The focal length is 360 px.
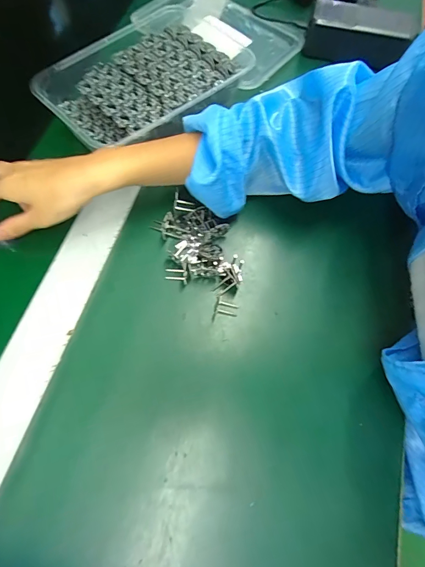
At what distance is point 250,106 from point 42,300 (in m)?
0.269

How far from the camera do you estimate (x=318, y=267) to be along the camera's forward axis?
1.231 feet

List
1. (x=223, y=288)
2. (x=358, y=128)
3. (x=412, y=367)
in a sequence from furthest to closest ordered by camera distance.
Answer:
(x=223, y=288), (x=358, y=128), (x=412, y=367)

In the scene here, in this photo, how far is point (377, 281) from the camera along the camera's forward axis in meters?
0.362

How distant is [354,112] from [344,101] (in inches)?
0.47

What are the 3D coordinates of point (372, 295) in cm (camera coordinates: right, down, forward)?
(15.7, 0.9, 36.2)

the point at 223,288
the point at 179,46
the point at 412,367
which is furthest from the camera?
the point at 179,46

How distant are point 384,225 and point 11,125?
731 millimetres

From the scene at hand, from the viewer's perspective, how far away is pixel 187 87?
362 millimetres

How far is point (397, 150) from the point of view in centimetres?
28.8

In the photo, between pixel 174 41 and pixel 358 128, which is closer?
pixel 358 128

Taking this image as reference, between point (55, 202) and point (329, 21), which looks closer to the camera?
point (55, 202)

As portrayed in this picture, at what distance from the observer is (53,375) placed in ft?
1.021

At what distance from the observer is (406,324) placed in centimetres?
34.8

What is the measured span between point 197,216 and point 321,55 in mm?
311

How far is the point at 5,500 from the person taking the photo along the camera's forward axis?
28.1cm

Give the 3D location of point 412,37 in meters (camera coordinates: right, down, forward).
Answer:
(0.253, -0.314, 0.432)

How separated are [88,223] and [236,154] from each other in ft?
0.559

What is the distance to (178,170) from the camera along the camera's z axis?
1.070 feet

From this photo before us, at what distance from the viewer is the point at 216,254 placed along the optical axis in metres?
0.356

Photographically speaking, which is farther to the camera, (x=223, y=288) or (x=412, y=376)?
(x=223, y=288)

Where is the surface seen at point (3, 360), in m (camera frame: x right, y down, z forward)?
(-0.184, 0.066, 0.313)
